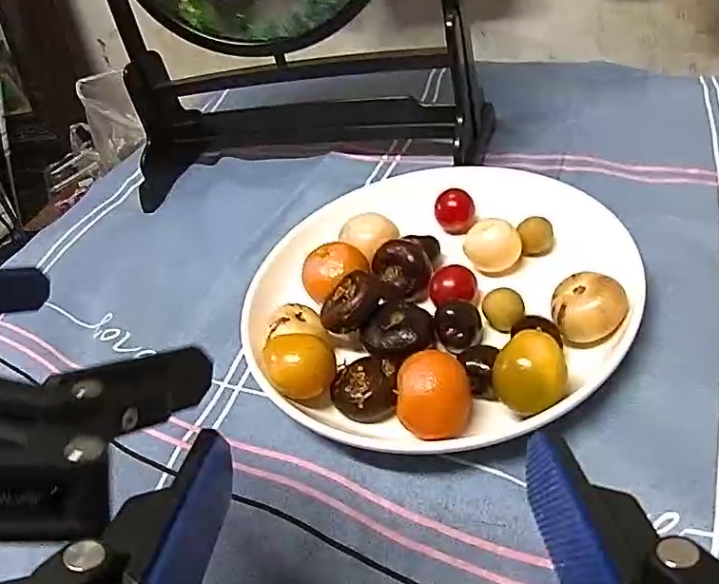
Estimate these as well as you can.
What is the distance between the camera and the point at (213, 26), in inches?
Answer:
About 20.1in.
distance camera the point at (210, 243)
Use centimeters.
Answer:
About 50.4cm.
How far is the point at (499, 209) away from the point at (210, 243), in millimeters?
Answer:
About 249mm.
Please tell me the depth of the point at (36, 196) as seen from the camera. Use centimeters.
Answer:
About 165.2cm.
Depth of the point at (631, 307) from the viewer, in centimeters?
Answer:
About 30.8cm.
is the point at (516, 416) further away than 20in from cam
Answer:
No.
